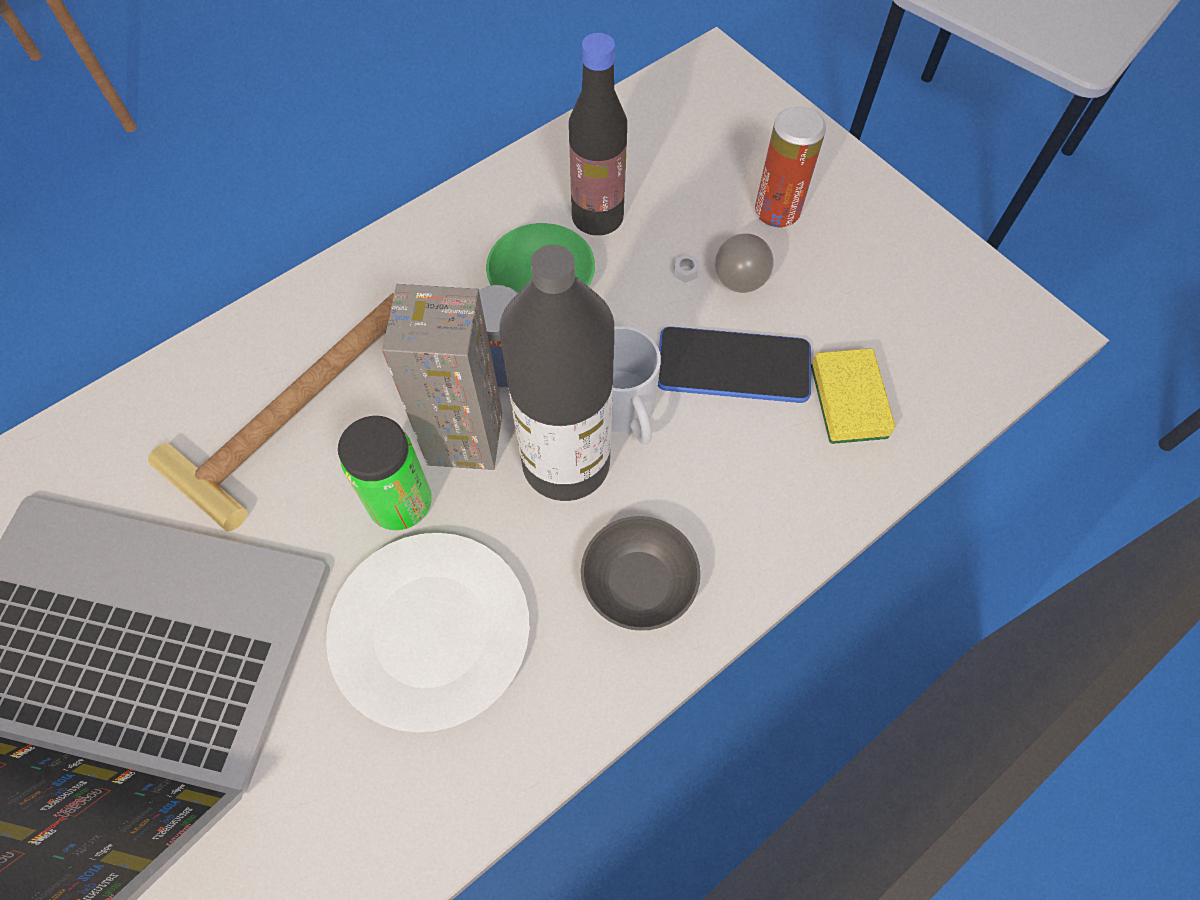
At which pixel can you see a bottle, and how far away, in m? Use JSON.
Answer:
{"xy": [560, 377], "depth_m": 0.659}

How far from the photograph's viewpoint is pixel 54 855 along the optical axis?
2.021 ft

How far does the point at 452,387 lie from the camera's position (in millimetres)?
739

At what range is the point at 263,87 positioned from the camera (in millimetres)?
2185

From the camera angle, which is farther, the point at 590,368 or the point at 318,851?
the point at 318,851

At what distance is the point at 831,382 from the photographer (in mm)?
898

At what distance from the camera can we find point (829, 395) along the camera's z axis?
35.10 inches

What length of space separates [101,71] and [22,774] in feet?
5.901

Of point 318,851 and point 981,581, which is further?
point 981,581

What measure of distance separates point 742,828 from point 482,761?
2.740 ft

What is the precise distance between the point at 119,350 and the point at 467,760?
1475 mm

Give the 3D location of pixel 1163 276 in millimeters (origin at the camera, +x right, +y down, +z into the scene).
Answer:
(1229, -378, 1942)

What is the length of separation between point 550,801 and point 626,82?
84.9 cm

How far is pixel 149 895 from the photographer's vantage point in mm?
711

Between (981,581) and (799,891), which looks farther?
(981,581)

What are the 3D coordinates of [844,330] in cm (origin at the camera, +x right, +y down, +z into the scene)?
(26.3, -12.8, 95.6)

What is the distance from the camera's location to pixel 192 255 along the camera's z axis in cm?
195.4

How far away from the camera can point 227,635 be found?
0.792m
